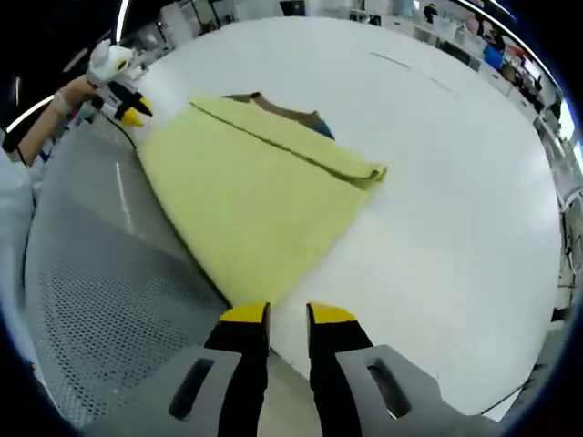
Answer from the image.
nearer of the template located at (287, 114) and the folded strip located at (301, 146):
the folded strip
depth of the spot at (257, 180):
19.0 cm
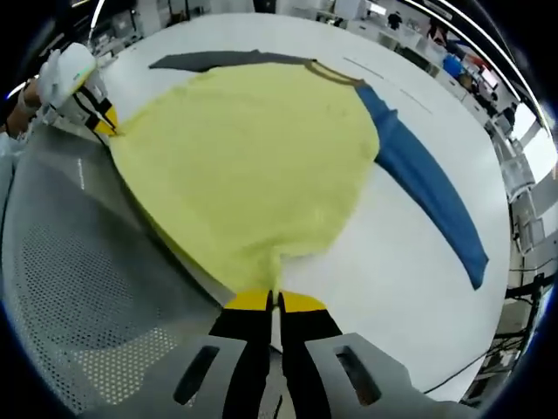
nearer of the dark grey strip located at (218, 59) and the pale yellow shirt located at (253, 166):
the pale yellow shirt
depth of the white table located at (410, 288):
14.8 cm
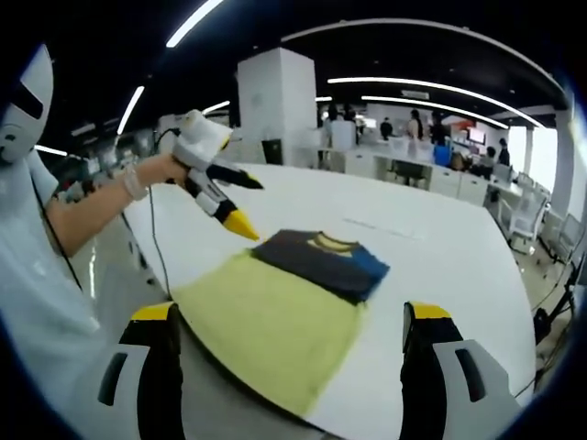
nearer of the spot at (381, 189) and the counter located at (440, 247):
the counter located at (440, 247)
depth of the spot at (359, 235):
57.6 cm
